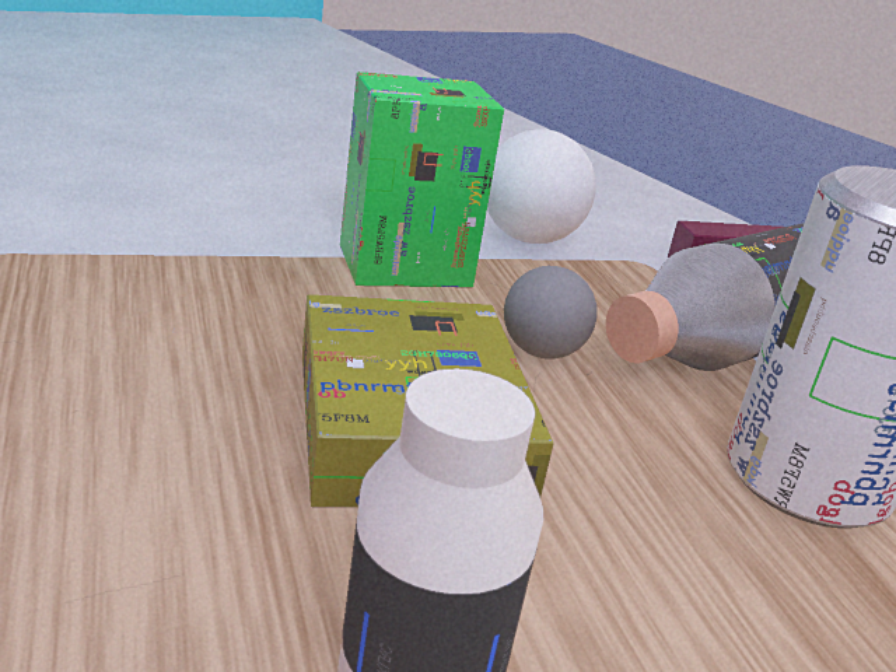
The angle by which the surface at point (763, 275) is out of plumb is 54 degrees.
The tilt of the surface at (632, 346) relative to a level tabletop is 90 degrees.
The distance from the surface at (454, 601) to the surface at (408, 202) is 273 mm.
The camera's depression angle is 28 degrees.
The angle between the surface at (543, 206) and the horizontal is 90 degrees.
